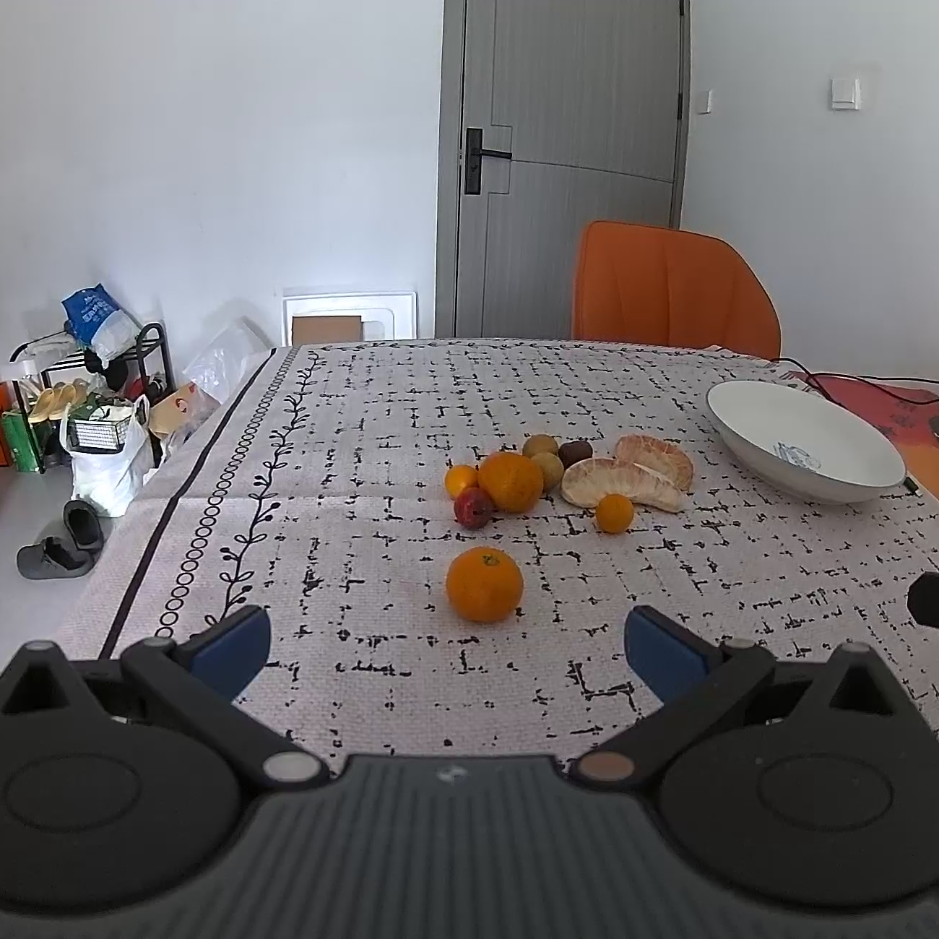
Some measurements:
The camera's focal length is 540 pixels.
Q: Which direction should the dark fruit at (576,452) be pushed, toward the camera or away from the camera, so it ends up the same distance from the lens as the lone orange at (483,584)?
A: Toward the camera.
Q: Starting at the small tangerine at (613,512) in the picture, which horizontal direction leads away from the small red fruit at (472,506), left or right?
A: Right.
Q: To grab the rack at (168,357), should the gripper move toward the left or right side of the image?
A: Left.
